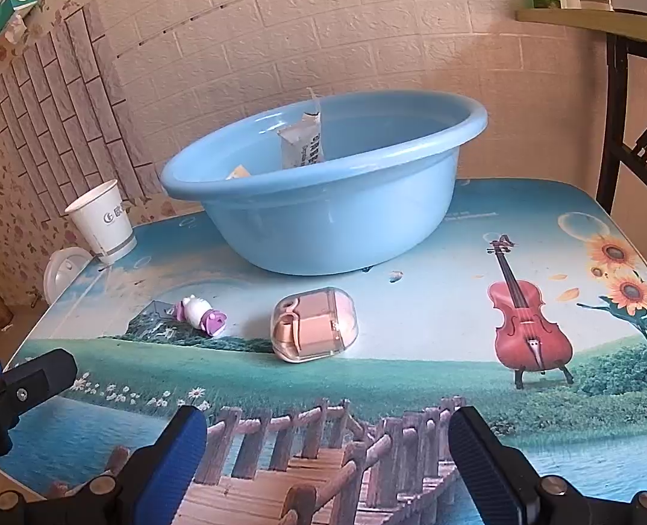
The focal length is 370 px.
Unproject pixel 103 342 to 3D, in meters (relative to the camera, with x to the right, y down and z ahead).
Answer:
(-0.185, 0.062, 0.264)

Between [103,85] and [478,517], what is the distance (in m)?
1.078

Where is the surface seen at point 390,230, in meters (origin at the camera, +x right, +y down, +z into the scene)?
(0.042, -0.021, 0.232)

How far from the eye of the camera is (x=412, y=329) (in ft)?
0.684

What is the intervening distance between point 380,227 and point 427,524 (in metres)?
0.168

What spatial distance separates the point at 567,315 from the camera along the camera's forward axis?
0.188 m

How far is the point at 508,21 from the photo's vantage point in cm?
53.5

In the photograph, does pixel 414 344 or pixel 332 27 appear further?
pixel 332 27

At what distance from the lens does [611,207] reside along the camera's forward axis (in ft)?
1.913

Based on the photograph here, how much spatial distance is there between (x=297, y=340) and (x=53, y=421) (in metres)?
0.201

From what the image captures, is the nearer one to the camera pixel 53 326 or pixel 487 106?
pixel 53 326

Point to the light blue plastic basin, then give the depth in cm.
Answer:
(326,233), 22.5 cm

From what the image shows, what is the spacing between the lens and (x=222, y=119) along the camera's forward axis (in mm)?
791

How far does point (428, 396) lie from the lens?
6.59 inches

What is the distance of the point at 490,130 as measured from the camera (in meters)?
0.683

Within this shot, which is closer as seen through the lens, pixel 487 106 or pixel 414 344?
pixel 414 344

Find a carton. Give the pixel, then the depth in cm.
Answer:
[303,144], 23.9 cm

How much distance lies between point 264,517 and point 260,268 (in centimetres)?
19.9

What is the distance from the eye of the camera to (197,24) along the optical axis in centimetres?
65.3
